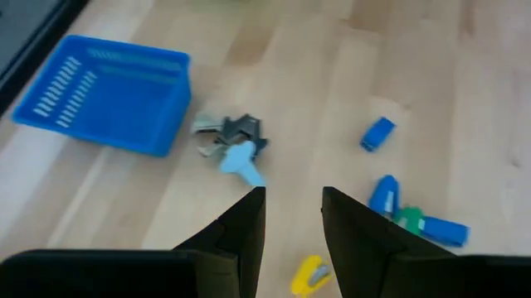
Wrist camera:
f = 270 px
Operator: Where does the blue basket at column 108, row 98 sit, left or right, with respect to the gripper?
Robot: Left
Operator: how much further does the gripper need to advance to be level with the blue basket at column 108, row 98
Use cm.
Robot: Roughly 23.4 cm
